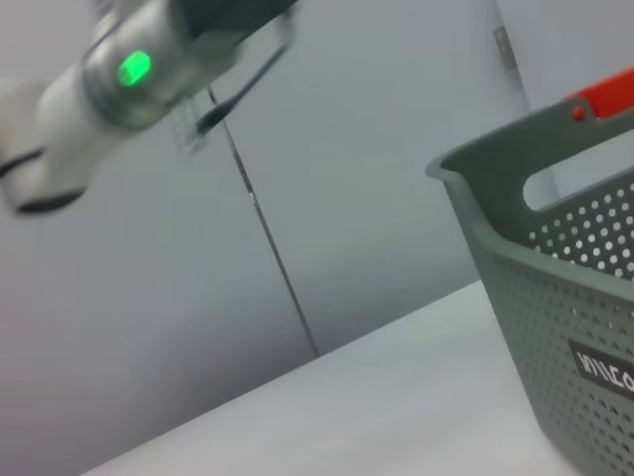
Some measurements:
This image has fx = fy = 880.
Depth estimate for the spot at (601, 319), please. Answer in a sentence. From where the picture was taken, the spot at (601, 319) is about 40.8 centimetres away.
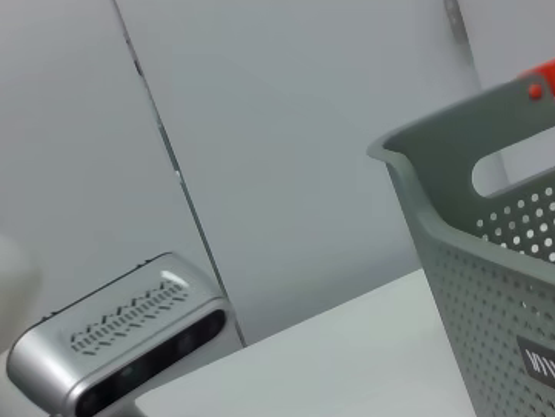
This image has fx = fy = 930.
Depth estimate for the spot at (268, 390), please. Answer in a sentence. From where the picture was taken, the spot at (268, 390) is about 76.7 centimetres away.
